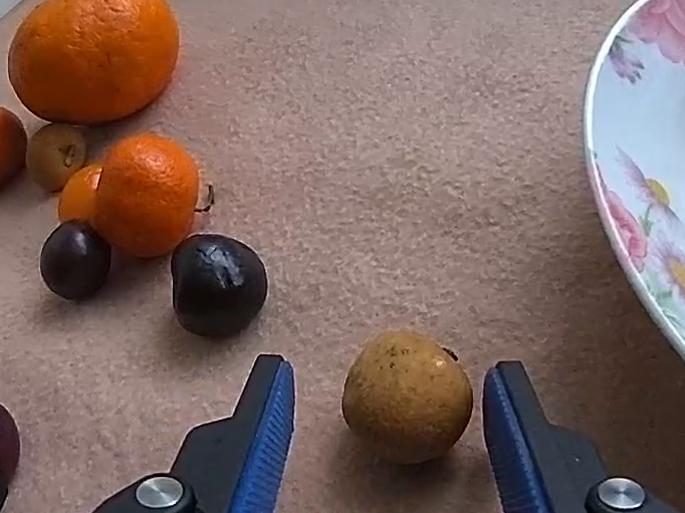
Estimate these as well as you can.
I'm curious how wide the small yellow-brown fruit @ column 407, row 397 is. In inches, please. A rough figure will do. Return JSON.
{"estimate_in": 1}
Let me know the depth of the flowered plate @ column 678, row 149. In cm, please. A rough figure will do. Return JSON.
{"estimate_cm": 15}
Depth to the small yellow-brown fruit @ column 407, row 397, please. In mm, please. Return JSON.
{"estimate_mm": 115}
